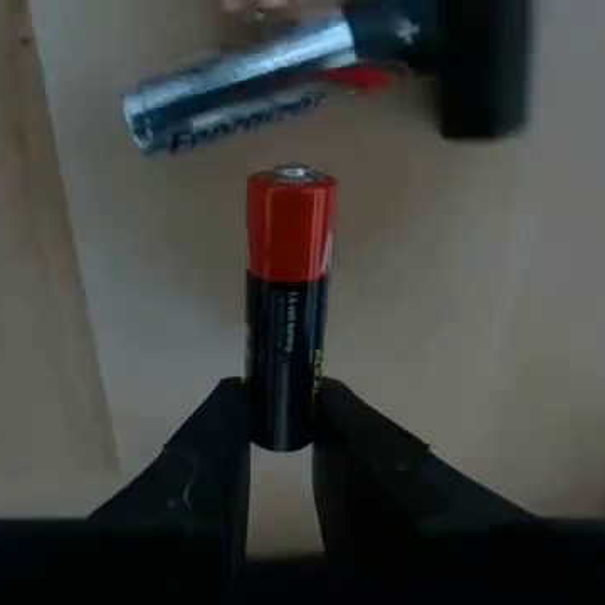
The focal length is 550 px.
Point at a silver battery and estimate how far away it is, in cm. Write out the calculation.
Position in the image: (256, 86)
Edge pixels: (132, 130), (353, 50)
Span in the image = sqrt((353 - 132)**2 + (130 - 50)**2) = 235 px
Real span ~ 3.7 cm
Distance from the camera = focal length * real span / span in the image = 550 * 3.7 / 235 = 8.7 cm
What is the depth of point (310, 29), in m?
0.082
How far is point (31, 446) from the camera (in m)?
0.137
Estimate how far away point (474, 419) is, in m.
0.135
